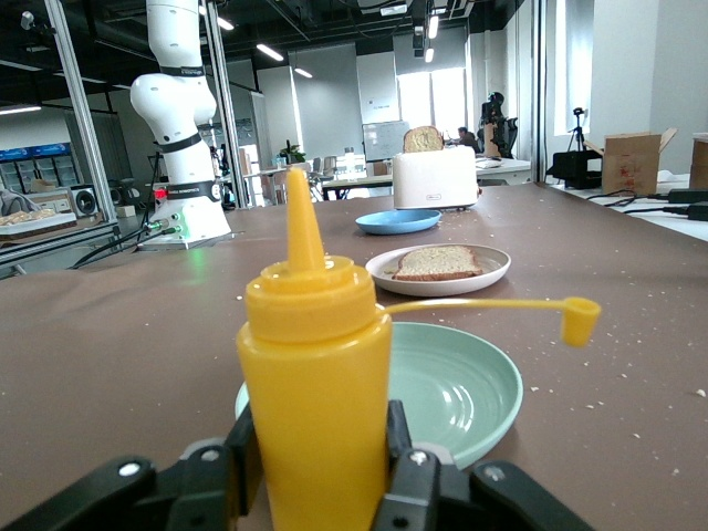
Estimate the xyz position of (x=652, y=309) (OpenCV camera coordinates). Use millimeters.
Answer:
(303, 43, 435)

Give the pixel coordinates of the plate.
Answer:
[492,261]

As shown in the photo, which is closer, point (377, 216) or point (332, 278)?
point (332, 278)

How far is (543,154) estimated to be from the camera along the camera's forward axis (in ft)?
5.008

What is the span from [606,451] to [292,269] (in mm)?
237

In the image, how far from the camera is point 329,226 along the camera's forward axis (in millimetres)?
1121

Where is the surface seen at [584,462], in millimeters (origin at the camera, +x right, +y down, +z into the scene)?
(131, 112, 243)

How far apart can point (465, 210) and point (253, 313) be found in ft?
3.632

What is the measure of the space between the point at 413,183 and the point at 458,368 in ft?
2.849

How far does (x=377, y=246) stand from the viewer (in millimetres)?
843

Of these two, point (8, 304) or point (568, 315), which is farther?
point (8, 304)

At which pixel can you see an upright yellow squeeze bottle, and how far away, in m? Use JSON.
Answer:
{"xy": [315, 365], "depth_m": 0.106}

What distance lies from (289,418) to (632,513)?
198 millimetres

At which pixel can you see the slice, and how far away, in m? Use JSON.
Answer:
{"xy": [436, 262], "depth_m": 0.595}

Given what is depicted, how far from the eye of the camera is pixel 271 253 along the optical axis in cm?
87.2

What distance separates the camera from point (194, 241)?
1041 mm

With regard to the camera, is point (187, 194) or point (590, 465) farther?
point (187, 194)

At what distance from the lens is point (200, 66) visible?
1.036 metres

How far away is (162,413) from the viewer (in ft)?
1.110

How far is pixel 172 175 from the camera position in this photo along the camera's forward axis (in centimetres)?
103.7
